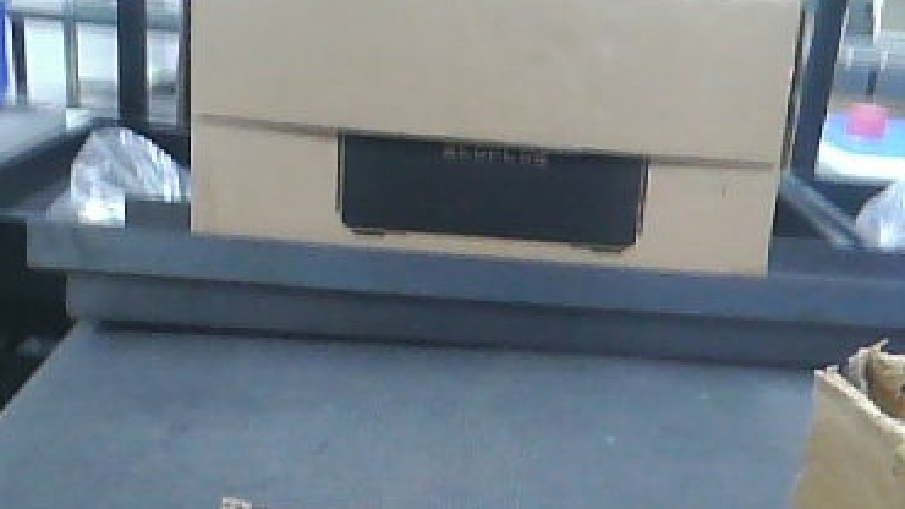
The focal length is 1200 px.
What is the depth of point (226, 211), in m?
0.966
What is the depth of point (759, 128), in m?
0.933
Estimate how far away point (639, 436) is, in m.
0.828
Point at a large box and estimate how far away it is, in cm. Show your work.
Pixel: (402, 104)
Edge pixels: (194, 86), (786, 131)
Size in the image = sqrt((786 - 194)**2 + (131 - 86)**2) = 594 px
True size ~ 45.8 cm
Distance = focal length * true size / size in the image = 1200 * 45.8 / 594 = 92.5 cm
